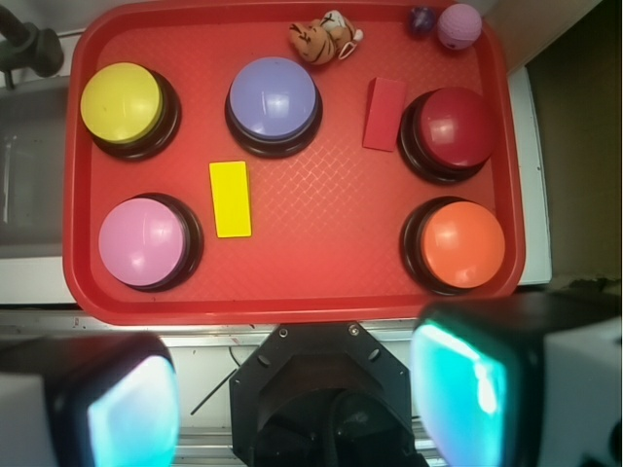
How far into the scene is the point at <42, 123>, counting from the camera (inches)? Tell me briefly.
Depth: 11.4 inches.

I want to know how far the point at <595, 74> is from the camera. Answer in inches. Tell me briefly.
Close to 9.1 inches.

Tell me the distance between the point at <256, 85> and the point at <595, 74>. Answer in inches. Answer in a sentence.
It comes to 11.0 inches.

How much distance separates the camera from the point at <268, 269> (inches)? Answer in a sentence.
It's about 11.2 inches away.

